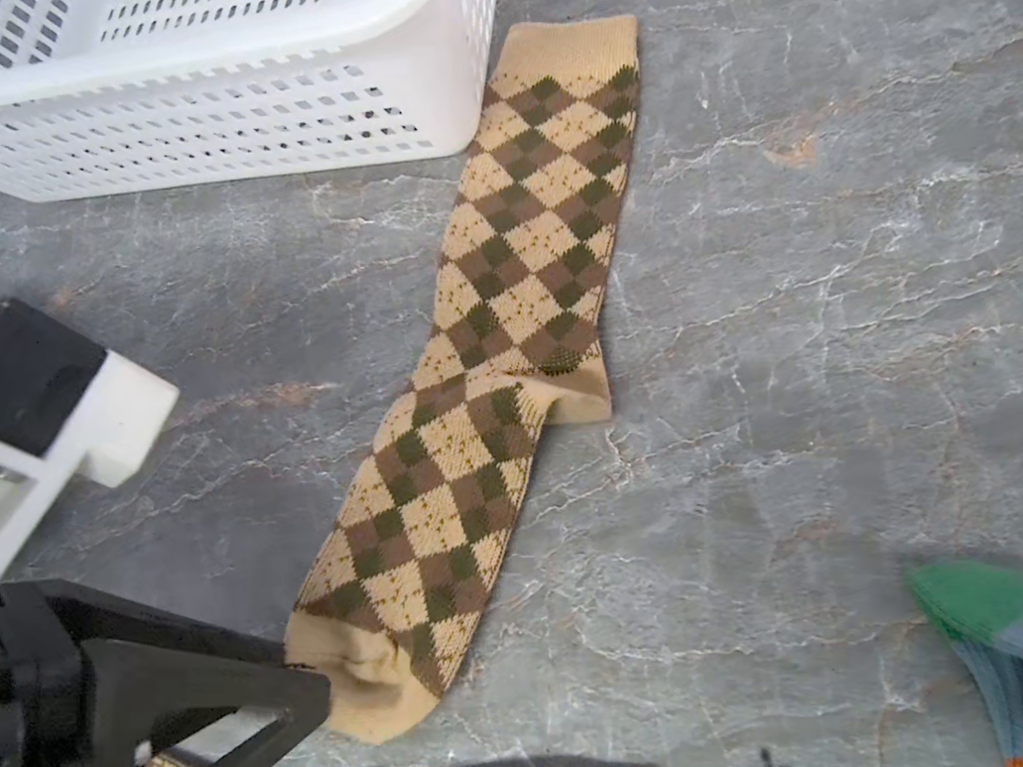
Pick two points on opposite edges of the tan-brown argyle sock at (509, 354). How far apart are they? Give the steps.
Real size: about 31.0 cm
Edge pixels: (367, 741), (633, 20)
Size in the image = sqrt((633 - 367)^2 + (741 - 20)^2) = 769 px
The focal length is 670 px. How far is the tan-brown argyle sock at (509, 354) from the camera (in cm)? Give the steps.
Distance from the camera = focal length * real size / size in the image = 670 * 31.0 / 769 = 27.0 cm
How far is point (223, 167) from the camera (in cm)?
32.4
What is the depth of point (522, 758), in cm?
23.3
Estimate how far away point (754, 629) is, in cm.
22.7
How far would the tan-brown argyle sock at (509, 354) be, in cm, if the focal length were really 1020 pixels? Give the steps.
Distance from the camera = focal length * real size / size in the image = 1020 * 31.0 / 769 = 41.1 cm
